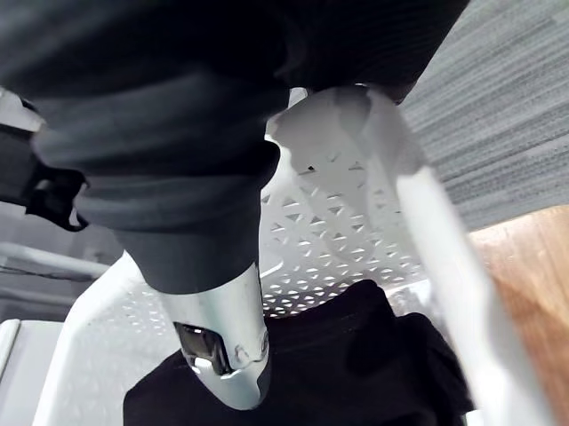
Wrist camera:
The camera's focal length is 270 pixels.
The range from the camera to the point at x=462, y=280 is 2.4 inches.
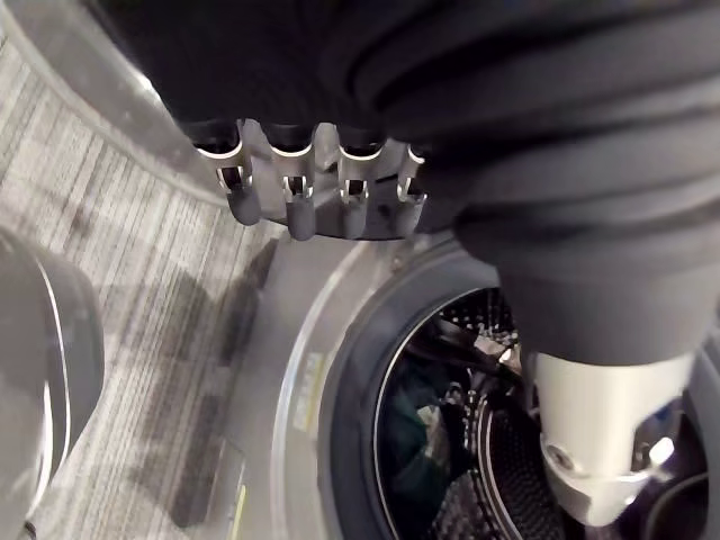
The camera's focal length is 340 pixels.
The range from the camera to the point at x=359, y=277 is 15.9 inches.
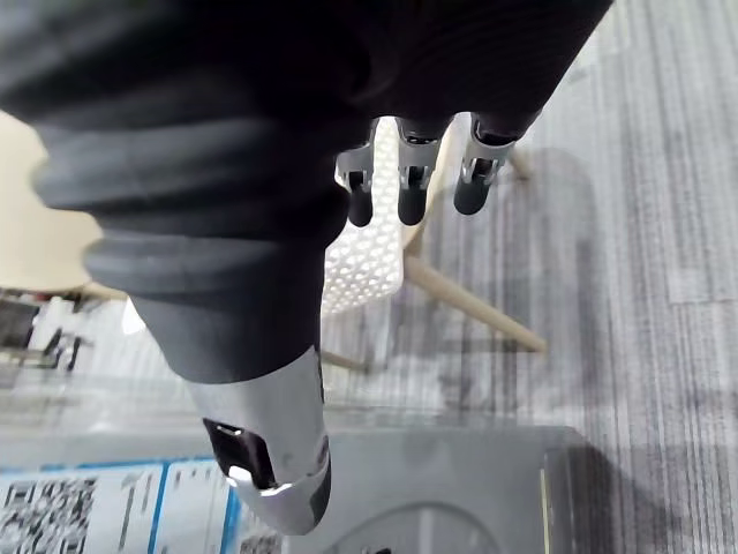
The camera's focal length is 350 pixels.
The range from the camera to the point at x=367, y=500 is 8.2 inches.
